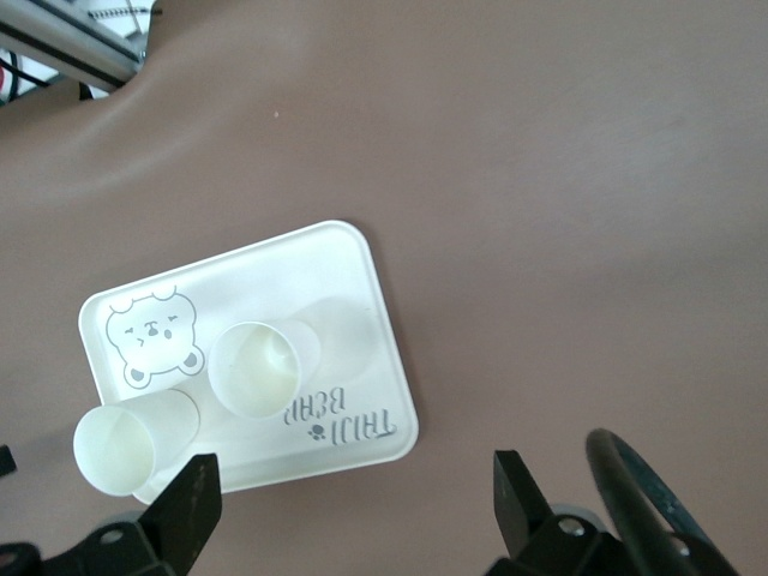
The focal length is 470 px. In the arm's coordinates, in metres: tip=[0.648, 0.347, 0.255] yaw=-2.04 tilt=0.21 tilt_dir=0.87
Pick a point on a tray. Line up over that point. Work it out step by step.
Tray: pixel (361, 269)
Where the gripper would land: (431, 338)
Error right in the image ~ -0.060 m
Error up in the image ~ 0.061 m
Image right, in the arm's axes = (cos(yaw), sin(yaw)) = (cos(-2.04), sin(-2.04)) = (-0.452, -0.892)
Image up, in the arm's axes = (-sin(yaw), cos(yaw)) = (0.892, -0.452)
Move = error right * image right + error up * image up = -0.060 * (-0.452, -0.892) + 0.061 * (0.892, -0.452) = (0.082, 0.026) m
Target = tip + move = (0.648, 0.347) + (0.082, 0.026) = (0.730, 0.373) m
Distance to move = sqrt(0.082**2 + 0.026**2) = 0.086 m
Lined up already (within 0.02 m)? 0.086 >= 0.02, so no
